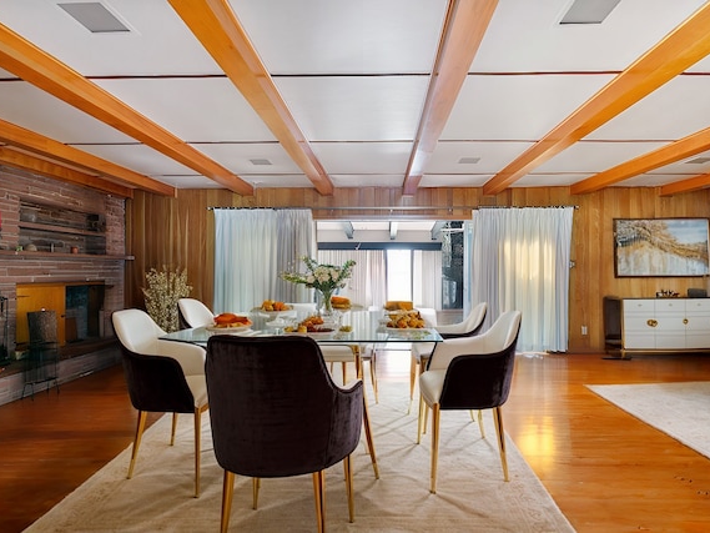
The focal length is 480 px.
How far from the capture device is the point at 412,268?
1180cm

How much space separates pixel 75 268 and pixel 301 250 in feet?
8.46

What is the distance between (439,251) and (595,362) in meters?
6.06

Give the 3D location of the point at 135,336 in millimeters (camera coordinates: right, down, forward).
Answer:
(-1251, 399, 2743)

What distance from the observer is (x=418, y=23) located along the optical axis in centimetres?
210

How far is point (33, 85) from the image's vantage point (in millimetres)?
2806

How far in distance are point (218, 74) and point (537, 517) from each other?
2.80 meters

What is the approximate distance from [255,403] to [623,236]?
6001 millimetres

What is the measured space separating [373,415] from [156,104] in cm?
270

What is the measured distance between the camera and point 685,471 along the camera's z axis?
8.71 feet

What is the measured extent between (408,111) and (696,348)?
501 centimetres

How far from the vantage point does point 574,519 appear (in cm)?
216

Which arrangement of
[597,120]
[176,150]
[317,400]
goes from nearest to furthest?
[317,400] → [597,120] → [176,150]

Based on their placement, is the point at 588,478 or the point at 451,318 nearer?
the point at 588,478

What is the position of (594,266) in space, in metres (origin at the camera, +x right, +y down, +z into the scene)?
(3.18, 0.00, 6.27)

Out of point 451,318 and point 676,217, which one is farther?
point 451,318

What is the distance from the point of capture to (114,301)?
6156 mm

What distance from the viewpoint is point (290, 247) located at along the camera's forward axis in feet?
20.5

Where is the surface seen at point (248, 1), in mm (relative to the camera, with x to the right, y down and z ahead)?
(-433, -1081, 1958)

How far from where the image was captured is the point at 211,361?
181 cm

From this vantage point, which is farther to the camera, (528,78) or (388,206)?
(388,206)

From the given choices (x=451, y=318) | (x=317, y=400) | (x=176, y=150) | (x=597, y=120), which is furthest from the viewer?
(x=451, y=318)

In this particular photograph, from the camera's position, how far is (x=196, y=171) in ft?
16.3
